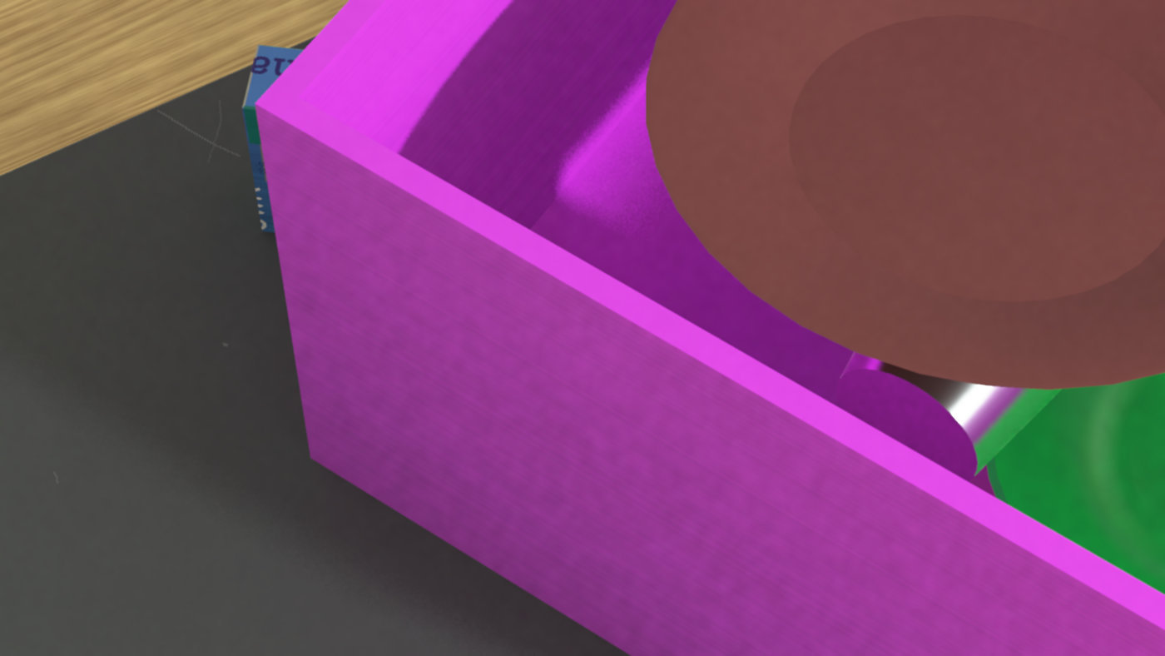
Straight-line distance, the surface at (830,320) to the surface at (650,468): 0.081 metres.
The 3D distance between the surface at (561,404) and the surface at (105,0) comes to 1.226 metres.
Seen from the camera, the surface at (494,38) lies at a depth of 1.118 metres.
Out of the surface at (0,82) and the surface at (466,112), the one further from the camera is the surface at (0,82).
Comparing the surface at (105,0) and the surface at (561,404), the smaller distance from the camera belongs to the surface at (561,404).
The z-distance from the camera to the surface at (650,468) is 1.029 metres.
